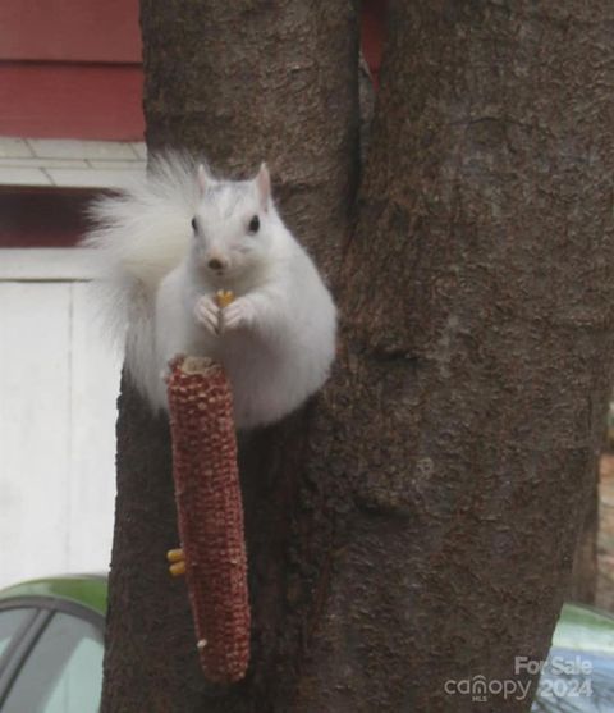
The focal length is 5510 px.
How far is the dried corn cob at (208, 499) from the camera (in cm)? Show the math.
Edges: (194, 356), (221, 681)
True span ~ 18.5 cm
Apparent span = sqrt((221 - 194)**2 + (681 - 356)**2) = 326 px
Depth = focal length * true span / apparent span = 5510 * 18.5 / 326 = 312.7 cm
